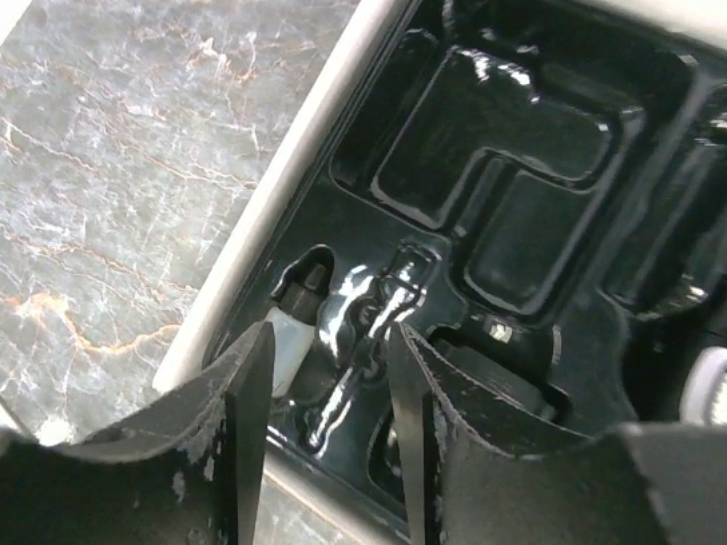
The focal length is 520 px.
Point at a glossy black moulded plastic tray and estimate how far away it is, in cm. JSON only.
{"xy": [529, 187], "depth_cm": 20.8}
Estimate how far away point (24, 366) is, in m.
0.291
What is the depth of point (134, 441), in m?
0.071
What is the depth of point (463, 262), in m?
0.196
